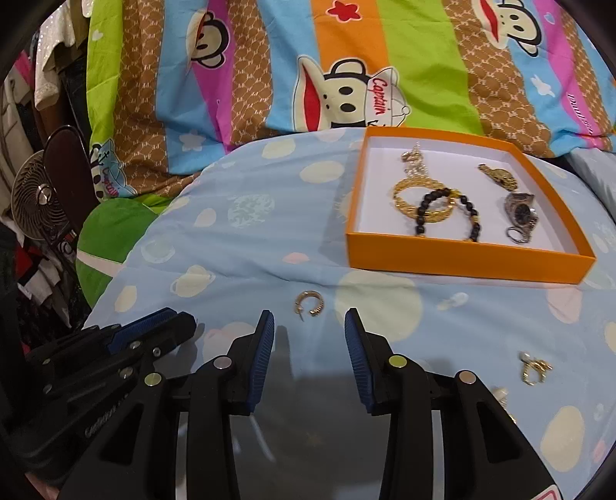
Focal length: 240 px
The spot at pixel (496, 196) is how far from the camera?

About 18 cm.

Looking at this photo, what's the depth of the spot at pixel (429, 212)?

About 17 cm.

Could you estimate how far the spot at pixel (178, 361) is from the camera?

About 14 cm.

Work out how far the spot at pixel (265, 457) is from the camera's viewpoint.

About 9 cm.

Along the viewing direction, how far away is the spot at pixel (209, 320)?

About 16 cm.

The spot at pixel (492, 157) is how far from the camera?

About 22 cm.

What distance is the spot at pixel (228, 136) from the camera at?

About 47 cm.

